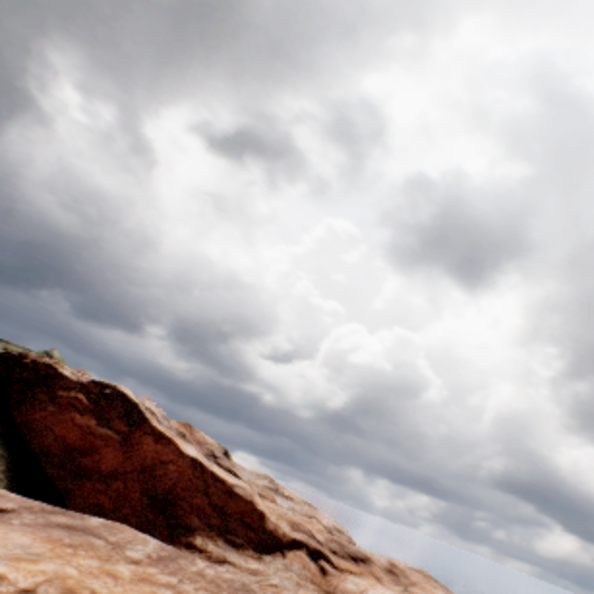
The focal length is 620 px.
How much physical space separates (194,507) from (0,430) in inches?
526

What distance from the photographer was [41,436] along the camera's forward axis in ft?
137

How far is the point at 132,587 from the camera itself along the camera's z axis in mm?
22671

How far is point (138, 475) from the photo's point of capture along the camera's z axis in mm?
40347

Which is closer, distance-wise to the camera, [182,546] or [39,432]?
[182,546]

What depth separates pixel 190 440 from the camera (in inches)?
2316

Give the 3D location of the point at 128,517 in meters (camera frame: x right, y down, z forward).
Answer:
(-10.52, 14.17, 38.34)

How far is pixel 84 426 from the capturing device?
42645 mm

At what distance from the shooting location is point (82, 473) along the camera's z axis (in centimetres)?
4103

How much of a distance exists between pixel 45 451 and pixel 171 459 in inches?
324

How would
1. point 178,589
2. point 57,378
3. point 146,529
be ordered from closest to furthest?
point 178,589 → point 146,529 → point 57,378

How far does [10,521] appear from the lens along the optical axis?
25.6m

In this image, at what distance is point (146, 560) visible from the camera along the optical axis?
25330mm

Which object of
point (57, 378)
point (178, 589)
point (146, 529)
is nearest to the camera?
point (178, 589)

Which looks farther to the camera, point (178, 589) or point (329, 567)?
point (329, 567)

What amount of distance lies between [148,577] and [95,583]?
92.5 inches

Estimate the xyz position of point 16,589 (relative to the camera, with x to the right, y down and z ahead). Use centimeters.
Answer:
(-933, 990, 2029)

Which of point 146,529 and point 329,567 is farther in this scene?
point 329,567

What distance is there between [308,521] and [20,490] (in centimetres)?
2371

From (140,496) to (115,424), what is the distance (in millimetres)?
5984

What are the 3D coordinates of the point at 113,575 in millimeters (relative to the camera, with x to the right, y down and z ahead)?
(-7018, 10854, 23150)

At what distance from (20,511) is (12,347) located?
133 ft

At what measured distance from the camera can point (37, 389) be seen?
44479 millimetres
